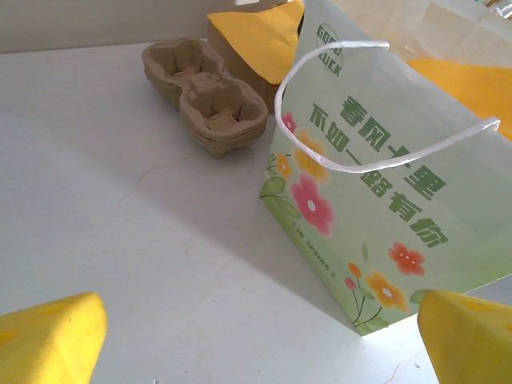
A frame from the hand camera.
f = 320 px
Measured sideways from the fingers, the position of the looped white handle is 11 cm to the right.
Aligning the TCP with the bag located at [404, 224] requires a shift to the right.
The axial distance from the jaws to the bag located at [404, 224] is 12 cm.
The fingertips would draw even with the looped white handle after a forward move of 8 cm.
